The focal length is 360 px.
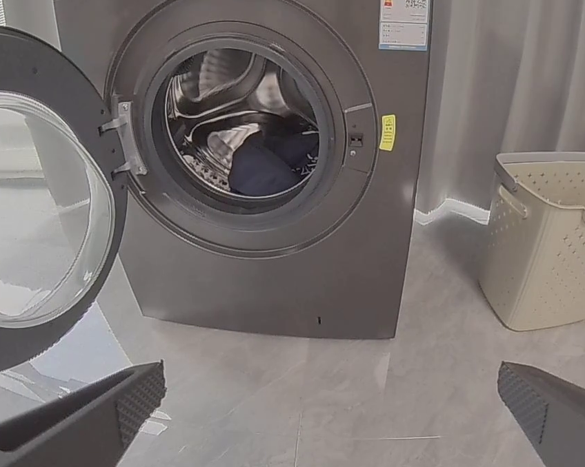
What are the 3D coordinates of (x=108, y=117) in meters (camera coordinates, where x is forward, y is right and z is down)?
(0.513, -0.292, -0.175)

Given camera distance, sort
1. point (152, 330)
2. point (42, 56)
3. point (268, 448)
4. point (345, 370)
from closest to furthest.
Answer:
point (42, 56) < point (268, 448) < point (345, 370) < point (152, 330)

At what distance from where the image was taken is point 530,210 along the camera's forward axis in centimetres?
59.6

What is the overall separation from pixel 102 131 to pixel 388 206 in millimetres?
467

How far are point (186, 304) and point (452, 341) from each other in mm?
590

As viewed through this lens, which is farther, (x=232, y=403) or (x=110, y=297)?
(x=110, y=297)

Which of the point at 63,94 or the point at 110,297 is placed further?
the point at 110,297

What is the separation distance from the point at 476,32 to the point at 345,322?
0.868 meters

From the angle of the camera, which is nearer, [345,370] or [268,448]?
[268,448]

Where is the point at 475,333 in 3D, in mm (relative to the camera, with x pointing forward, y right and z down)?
(749, 410, 238)

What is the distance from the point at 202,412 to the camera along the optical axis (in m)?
0.652

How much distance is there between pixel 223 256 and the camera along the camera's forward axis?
2.220 feet

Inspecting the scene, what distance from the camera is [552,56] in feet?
2.688

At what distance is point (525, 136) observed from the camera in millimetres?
968

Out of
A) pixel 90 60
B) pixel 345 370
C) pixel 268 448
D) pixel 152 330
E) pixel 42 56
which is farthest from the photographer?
pixel 152 330

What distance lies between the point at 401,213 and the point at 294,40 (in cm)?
31.5

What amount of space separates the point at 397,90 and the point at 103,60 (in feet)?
1.498

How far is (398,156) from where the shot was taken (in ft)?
1.672

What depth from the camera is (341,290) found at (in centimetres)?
68.1

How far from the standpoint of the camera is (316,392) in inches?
26.69

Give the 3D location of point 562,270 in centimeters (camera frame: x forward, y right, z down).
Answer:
(61.6, 54.5, 9.0)

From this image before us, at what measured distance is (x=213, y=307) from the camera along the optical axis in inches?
30.31

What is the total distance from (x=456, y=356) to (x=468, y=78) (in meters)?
0.774
